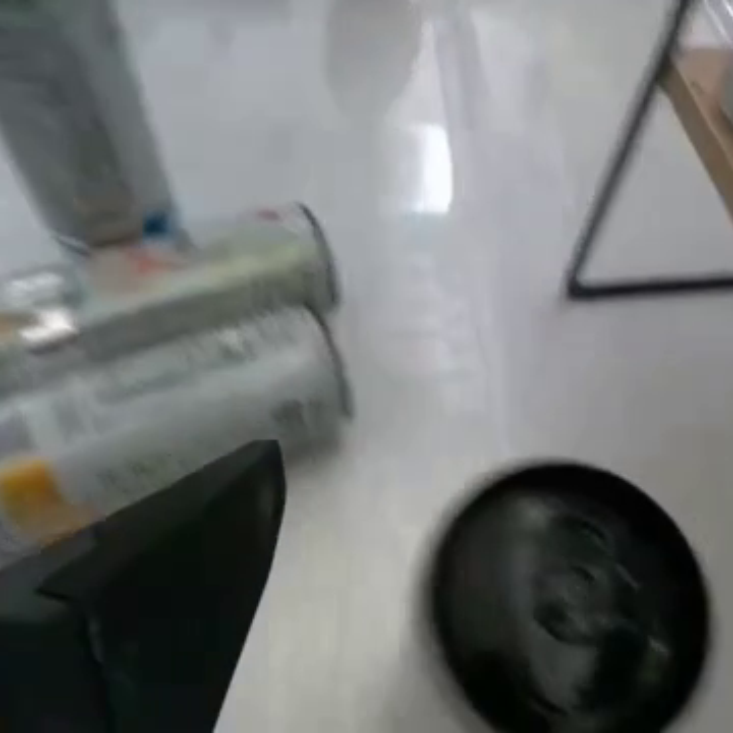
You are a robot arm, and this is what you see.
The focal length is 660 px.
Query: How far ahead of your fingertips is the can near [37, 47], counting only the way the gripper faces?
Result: 0.153 m
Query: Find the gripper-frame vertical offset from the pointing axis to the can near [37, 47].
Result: 0.079 m up
